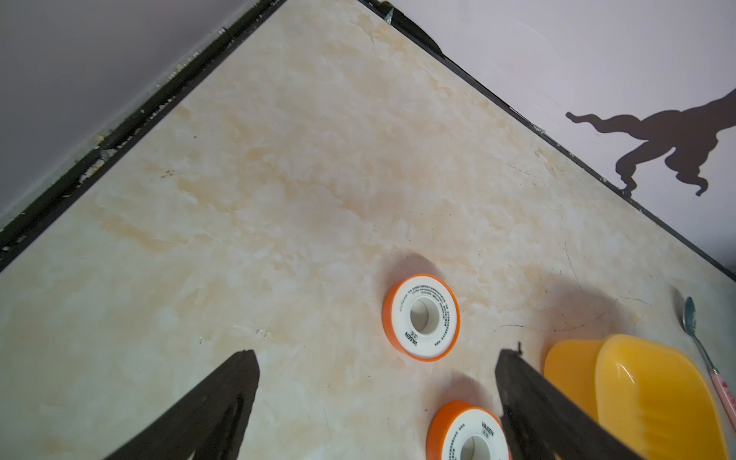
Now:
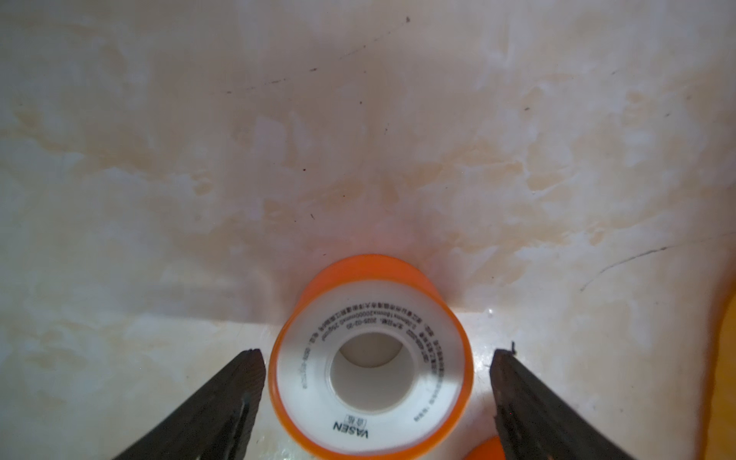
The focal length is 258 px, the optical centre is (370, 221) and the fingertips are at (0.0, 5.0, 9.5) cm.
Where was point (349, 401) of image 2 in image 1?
[413, 325]
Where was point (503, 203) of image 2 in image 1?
[469, 282]
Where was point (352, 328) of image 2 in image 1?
[424, 293]
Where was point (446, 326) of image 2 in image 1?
[453, 308]
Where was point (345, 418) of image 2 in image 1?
[410, 332]
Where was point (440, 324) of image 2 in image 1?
[451, 306]
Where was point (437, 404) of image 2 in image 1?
[444, 341]
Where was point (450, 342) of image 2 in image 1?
[452, 315]
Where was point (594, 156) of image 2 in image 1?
[499, 279]
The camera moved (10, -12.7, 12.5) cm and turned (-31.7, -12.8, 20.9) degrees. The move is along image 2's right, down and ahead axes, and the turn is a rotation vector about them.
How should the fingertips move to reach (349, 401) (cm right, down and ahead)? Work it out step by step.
Same point in image 1: (413, 325)
Lens distortion: small
With the camera's turn undone = (413, 325) rotated by (31.7, 12.8, -20.9) degrees = (482, 147)
Disparity in y = 147 - 401 = -254 px
Pixels from centre = 147 - 221 = -74 px
Depth = (focal length * move down - pixels from centre * move ahead) / disparity = (258 * (-12.7) - (-74) * 12.5) / (-254) = (-3276.6 - (-925)) / (-254) = -2351.6 / (-254) = 9.3 cm
Right of the camera ~ -0.8 cm
Down from the camera ~ 6.1 cm
From the fingertips = (right, down, depth) - fingertips = (-0.8, 6.1, 9.3) - (0.0, 5.0, 9.5) = (-0.8, 1.1, -0.2) cm
Is that point where the fingertips would close? yes
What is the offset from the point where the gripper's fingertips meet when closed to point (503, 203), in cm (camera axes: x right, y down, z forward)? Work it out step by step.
Same point in image 1: (469, 282)
Lens distortion: small, but non-square pixels can throw off triangulation
Depth ~ 10.3 cm
Right of the camera = (x - centre x) * depth / focal length = (503 - 370) * 10.3 / 258 = 5.3 cm
Down from the camera = (y - centre y) * depth / focal length = (203 - 221) * 10.3 / 258 = -0.7 cm
From the fingertips = (right, down, depth) - fingertips = (5.3, -0.7, 10.3) - (0.0, 5.0, 9.5) = (5.3, -5.7, 0.8) cm
Is that point where the fingertips would close? no
